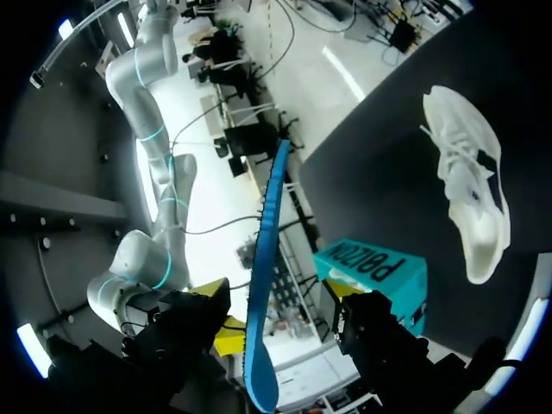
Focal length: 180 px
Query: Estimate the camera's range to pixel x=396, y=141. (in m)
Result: Maybe 0.309 m.
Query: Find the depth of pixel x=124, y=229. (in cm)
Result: The depth is 231.9 cm.
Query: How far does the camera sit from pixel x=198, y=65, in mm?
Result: It's about 2860 mm away.
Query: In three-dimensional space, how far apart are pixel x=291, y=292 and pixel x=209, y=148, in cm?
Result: 289.2 cm
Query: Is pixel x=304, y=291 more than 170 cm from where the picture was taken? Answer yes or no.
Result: yes
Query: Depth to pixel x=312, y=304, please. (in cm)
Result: It's roughly 321.9 cm from the lens.
